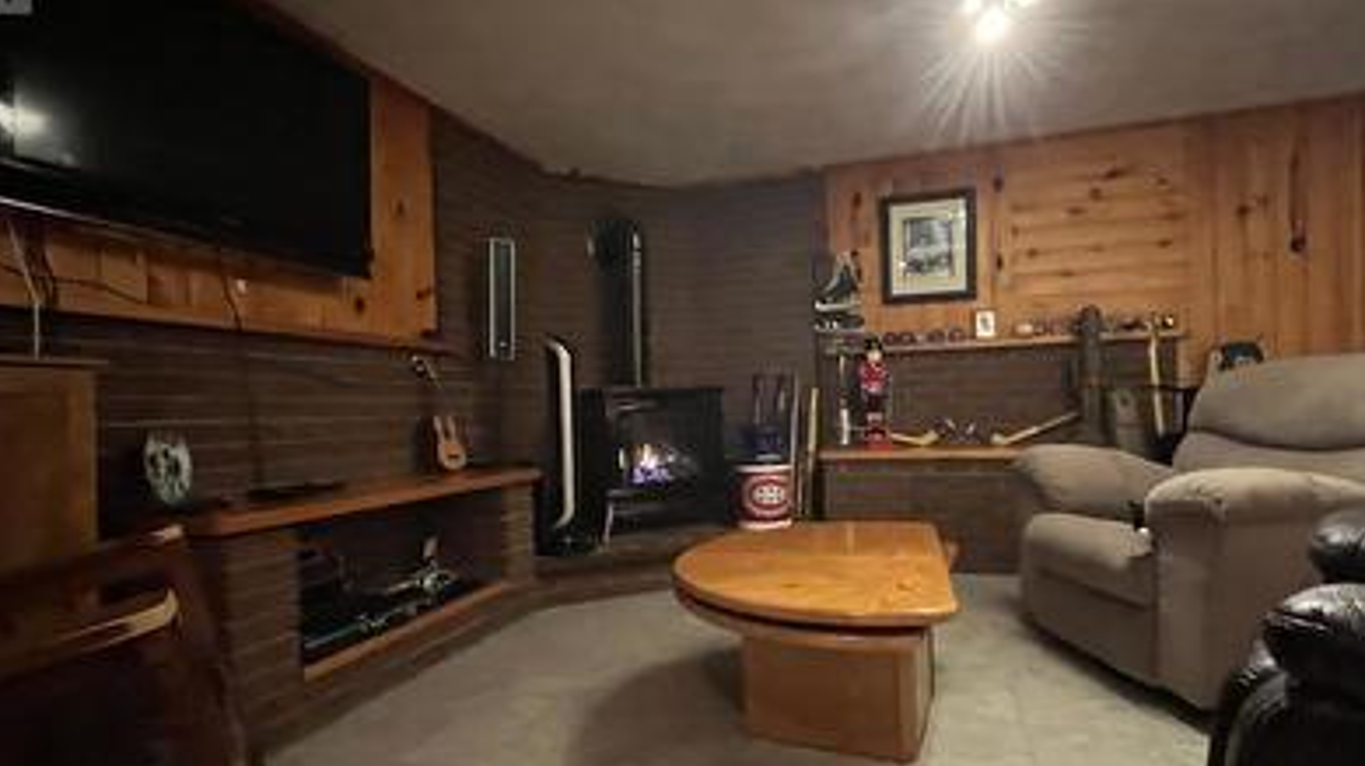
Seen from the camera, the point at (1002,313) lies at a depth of 142.0 inches.
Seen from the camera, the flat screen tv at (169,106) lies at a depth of 77.8 inches.
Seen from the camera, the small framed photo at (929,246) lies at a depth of 145.2 inches.
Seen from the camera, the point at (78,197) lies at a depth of 70.9 inches.
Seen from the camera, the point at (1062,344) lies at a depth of 136.2 inches.
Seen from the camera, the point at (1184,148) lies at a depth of 132.1 inches.
